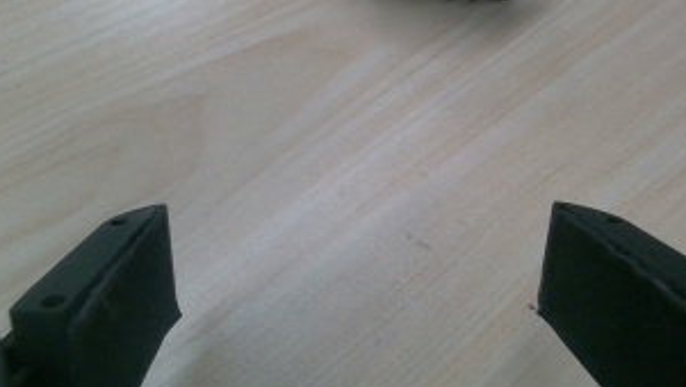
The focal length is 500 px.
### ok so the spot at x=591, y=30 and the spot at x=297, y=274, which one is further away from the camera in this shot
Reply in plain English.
The more distant is the spot at x=591, y=30.

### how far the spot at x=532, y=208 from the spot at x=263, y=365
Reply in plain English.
Best guess: 3.6 inches.

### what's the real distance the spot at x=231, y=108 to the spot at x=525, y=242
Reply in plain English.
Around 3.9 inches.

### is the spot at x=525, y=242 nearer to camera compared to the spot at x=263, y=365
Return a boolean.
false

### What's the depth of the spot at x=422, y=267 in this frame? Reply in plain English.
Approximately 5.6 inches.

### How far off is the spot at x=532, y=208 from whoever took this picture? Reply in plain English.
Approximately 6.1 inches.

